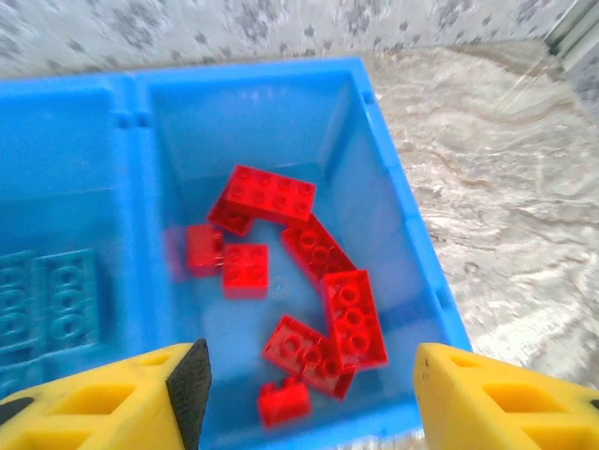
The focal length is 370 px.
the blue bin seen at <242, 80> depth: 23.5 cm
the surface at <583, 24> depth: 47.5 cm
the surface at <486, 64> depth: 44.1 cm
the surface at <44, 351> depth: 21.7 cm
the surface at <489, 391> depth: 6.7 cm
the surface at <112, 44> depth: 35.1 cm
